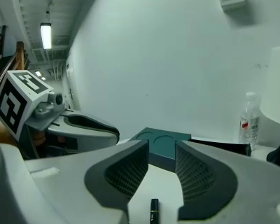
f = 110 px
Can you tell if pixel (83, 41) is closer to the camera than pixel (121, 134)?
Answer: No.
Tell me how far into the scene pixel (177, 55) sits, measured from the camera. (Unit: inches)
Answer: Around 15.9 inches.
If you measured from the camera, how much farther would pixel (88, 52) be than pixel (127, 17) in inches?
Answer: I'd say 28.0 inches.
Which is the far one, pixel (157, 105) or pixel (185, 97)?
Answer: The more distant is pixel (157, 105).
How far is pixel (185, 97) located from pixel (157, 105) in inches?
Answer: Estimated: 7.6 inches.
